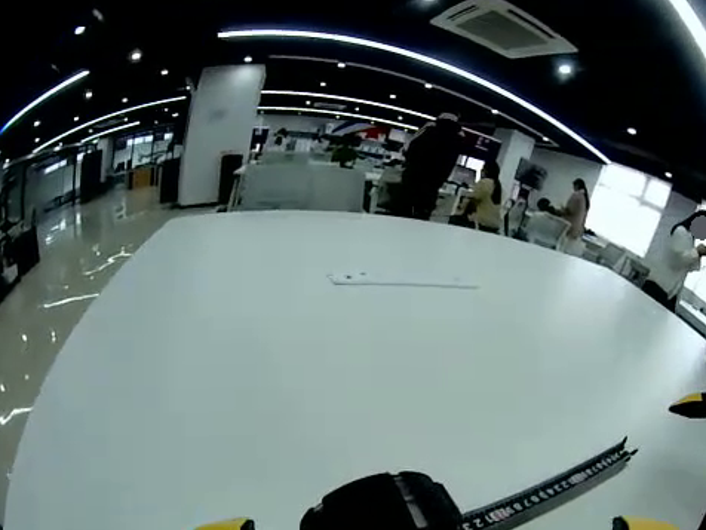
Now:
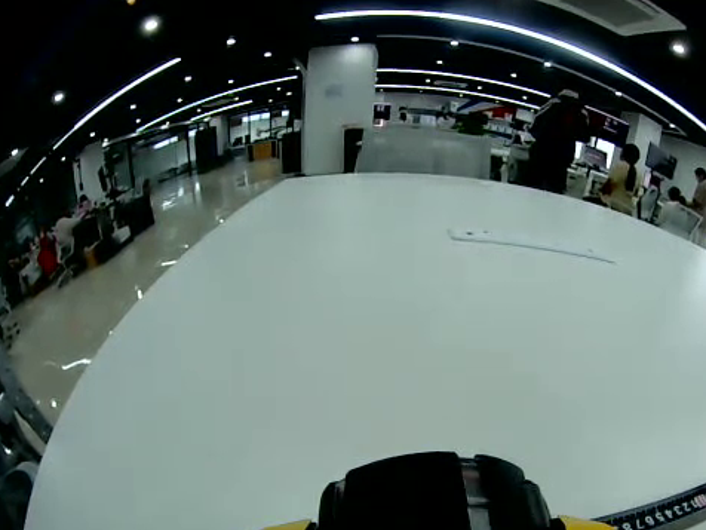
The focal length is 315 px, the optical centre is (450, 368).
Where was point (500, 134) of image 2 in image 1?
[371, 155]
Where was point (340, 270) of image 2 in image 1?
[241, 324]
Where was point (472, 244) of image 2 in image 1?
[353, 287]
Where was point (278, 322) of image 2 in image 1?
[198, 381]
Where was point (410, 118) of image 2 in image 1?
[285, 141]
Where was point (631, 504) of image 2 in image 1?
[519, 488]
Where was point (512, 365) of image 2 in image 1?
[403, 397]
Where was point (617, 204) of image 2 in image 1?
[485, 219]
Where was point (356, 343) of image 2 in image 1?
[272, 394]
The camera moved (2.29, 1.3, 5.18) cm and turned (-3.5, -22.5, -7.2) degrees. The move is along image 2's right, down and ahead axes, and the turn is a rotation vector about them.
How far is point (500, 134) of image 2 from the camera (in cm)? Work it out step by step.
Match in image 1: (371, 155)
Lens distortion: too large to triangulate
Depth by eye ≈ 385.2 cm
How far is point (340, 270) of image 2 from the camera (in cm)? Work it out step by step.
Match in image 1: (241, 324)
Lens distortion: too large to triangulate
Depth by eye ≈ 33.0 cm
